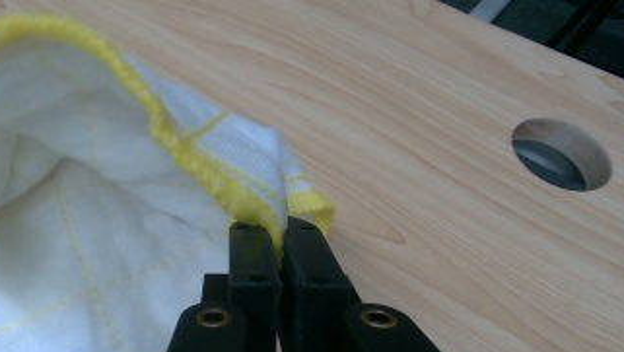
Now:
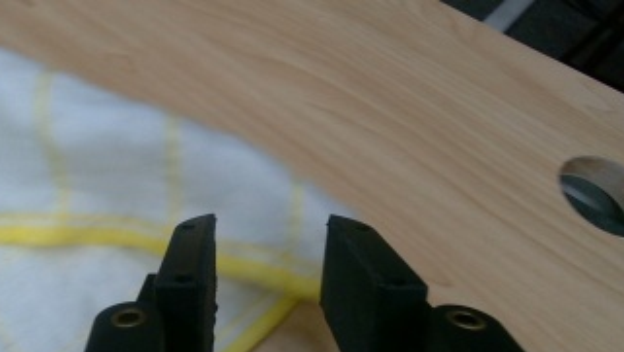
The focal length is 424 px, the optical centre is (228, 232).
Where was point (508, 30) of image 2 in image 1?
[494, 19]
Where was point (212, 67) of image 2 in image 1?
[176, 55]
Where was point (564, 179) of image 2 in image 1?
[519, 143]
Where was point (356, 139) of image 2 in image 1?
[314, 113]
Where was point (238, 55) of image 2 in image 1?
[200, 43]
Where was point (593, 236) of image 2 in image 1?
[545, 191]
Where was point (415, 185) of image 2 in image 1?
[370, 152]
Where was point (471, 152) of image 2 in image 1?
[426, 120]
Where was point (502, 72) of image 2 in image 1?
[457, 46]
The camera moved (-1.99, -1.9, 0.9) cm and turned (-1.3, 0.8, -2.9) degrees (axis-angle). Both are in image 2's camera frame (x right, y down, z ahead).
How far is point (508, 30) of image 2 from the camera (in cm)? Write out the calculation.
In image 1: (494, 19)
Lens distortion: small
Corrected for the turn = (494, 19) rotated by (1.3, -0.8, 2.9) degrees = (499, 22)
Parallax in x = 499 - 508 = -9 px, too small to triangulate
Estimated depth ≈ 128.0 cm
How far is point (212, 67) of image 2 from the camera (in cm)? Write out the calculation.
In image 1: (176, 55)
Lens distortion: small
Corrected for the turn = (176, 55) rotated by (1.3, -0.8, 2.9) degrees = (179, 41)
Parallax in x = 179 - 212 = -33 px
Pixels from centre = 179 - 228 = -49 px
Depth = (focal length · move right - pixels from centre · move ahead) / parallax = (424 · (-1.99) - (-49) · 0.9) / (-33) = (-843.76 - (-44.1)) / (-33) = -799.66 / (-33) = 24.2 cm
